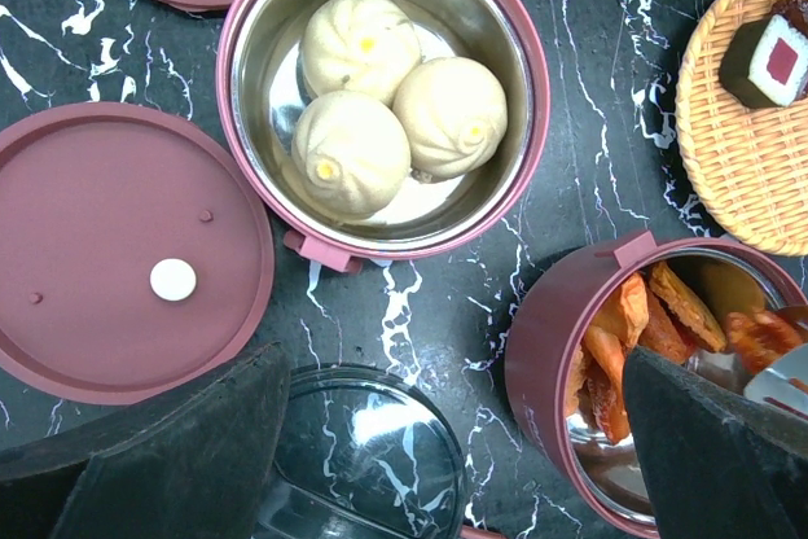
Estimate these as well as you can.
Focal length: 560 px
The sideways direction that takes the gripper away from the lid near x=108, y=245 is right.
To avoid the woven plate near x=794, y=167, the gripper should sidestep left.
